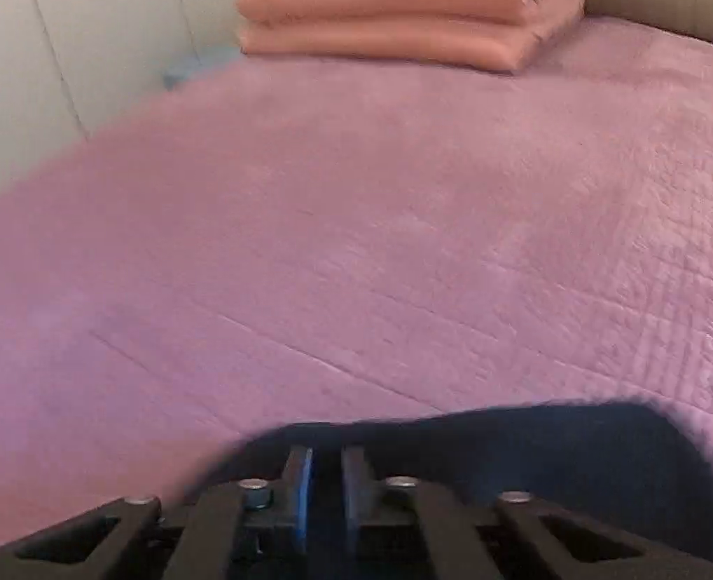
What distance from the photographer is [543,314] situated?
0.303 meters

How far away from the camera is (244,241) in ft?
1.364

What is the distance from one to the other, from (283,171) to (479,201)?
8.13 inches

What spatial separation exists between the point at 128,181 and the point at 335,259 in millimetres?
334

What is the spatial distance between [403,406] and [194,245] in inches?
9.72

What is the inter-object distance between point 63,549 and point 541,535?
0.261 ft

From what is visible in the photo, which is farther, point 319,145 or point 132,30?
point 132,30

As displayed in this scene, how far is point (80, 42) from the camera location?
1.278 meters

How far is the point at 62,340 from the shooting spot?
1.130ft

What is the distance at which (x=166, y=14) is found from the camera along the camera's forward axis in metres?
1.471

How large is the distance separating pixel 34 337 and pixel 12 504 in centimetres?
16.0

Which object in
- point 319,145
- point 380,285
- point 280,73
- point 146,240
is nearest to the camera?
point 380,285

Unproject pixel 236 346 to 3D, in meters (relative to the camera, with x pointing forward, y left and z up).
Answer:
(0.313, 0.074, -0.034)

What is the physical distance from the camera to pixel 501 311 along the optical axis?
311 millimetres

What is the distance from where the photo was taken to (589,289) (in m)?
0.316

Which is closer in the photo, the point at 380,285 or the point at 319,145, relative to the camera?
the point at 380,285

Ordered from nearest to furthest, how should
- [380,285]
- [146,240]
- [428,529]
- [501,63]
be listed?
1. [428,529]
2. [380,285]
3. [146,240]
4. [501,63]

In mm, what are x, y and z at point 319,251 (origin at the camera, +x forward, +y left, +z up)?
(389, 27, 29)

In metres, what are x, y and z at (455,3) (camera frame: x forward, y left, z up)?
(0.741, -0.162, 0.462)

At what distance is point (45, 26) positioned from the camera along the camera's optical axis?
3.832ft

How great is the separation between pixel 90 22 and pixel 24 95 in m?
0.298

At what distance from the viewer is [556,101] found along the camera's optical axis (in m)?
0.604

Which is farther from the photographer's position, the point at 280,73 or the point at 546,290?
the point at 280,73
